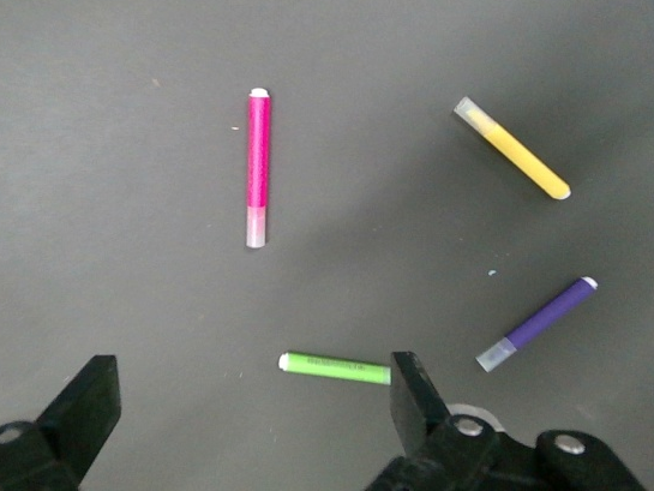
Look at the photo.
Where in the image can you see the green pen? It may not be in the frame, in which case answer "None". (x=336, y=369)
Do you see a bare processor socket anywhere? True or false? false
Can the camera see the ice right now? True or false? false
